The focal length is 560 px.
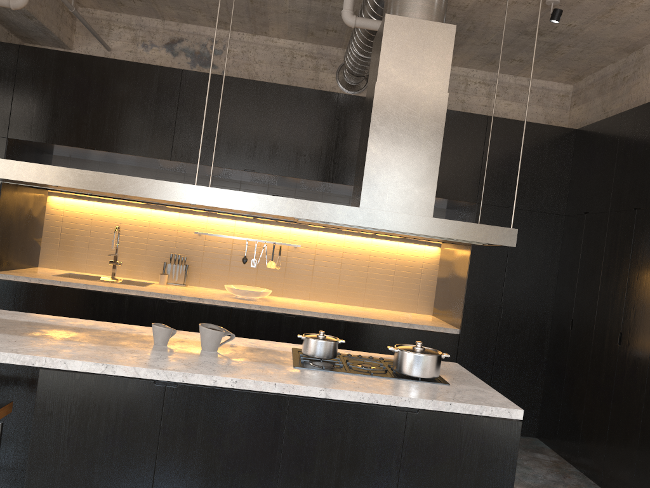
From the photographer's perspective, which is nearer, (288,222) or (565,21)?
(565,21)

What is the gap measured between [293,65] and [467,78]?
1.98 metres

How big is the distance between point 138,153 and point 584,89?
15.7ft

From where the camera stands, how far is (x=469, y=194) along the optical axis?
5.39 metres

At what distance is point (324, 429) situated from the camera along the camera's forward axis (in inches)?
99.6

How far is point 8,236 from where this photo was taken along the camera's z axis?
5321 mm

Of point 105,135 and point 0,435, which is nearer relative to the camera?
point 0,435

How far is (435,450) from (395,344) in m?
2.78

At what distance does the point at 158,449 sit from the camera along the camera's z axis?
2.48 meters

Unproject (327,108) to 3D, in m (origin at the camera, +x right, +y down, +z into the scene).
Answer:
(0.02, -1.26, 5.28)

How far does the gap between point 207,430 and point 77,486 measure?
608 mm

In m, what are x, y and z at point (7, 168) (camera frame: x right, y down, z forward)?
(-1.48, -0.35, 2.63)

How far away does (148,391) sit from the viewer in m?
2.47

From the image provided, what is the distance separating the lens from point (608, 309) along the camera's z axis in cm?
457

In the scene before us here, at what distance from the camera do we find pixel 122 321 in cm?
515

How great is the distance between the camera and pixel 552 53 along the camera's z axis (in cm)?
566

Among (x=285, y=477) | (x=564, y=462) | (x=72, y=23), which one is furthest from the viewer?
(x=72, y=23)

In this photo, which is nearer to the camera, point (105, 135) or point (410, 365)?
point (410, 365)

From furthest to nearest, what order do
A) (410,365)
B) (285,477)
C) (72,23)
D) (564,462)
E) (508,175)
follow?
(72,23), (508,175), (564,462), (410,365), (285,477)

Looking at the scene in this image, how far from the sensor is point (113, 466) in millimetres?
2462

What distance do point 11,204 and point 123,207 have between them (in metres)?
1.12

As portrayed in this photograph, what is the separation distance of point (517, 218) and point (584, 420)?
1.89 metres

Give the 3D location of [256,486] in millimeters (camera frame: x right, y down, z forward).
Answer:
(-304, 1080, 2511)
